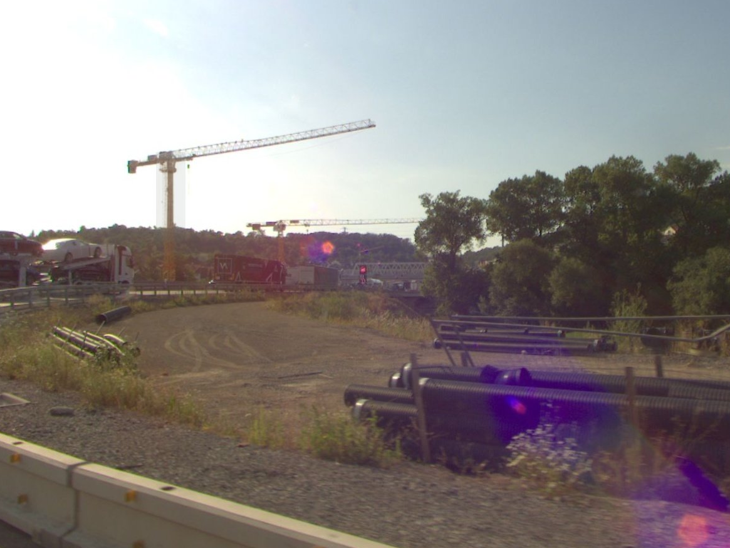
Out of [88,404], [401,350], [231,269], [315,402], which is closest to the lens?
[88,404]

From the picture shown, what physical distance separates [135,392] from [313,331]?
1874 centimetres

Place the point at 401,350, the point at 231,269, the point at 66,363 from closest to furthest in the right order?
the point at 66,363 < the point at 401,350 < the point at 231,269

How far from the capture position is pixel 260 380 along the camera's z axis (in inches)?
576

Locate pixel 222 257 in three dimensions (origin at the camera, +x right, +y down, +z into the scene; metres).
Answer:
(-15.97, -1.78, 70.88)

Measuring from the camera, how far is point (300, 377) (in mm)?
14901

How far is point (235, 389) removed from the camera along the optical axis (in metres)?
13.4

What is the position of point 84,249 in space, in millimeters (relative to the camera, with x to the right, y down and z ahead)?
(-20508, -1707, 46880)

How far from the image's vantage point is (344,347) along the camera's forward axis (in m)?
23.5

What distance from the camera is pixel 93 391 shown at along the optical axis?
30.3 feet

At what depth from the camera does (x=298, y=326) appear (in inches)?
1194

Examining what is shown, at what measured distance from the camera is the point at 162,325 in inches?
1150

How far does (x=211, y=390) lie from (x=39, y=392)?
3.90 meters

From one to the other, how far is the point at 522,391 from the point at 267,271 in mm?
75095

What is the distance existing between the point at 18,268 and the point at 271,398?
34.7 meters

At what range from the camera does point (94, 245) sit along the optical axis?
157 ft

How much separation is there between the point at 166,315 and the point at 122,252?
18487 millimetres

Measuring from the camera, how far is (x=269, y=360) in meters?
19.4

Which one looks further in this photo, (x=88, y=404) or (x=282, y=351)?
(x=282, y=351)

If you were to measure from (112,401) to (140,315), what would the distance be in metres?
26.2

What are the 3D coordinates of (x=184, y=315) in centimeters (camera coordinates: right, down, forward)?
(-1004, 223, 3514)

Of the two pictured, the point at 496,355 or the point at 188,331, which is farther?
the point at 188,331

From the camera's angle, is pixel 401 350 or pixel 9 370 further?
pixel 401 350
